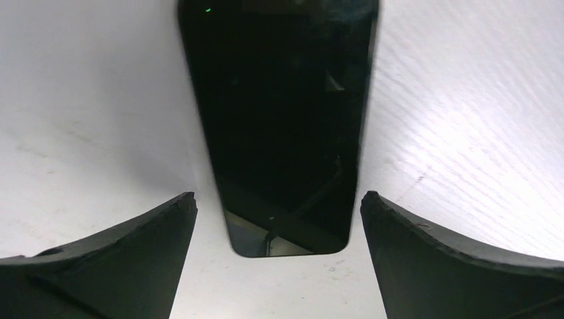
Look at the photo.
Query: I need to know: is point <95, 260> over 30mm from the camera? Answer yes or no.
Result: yes
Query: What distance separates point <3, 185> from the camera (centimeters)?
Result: roughly 14.9cm
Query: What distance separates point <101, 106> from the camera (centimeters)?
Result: roughly 12.7cm
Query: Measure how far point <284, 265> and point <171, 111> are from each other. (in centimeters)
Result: roughly 12.7cm
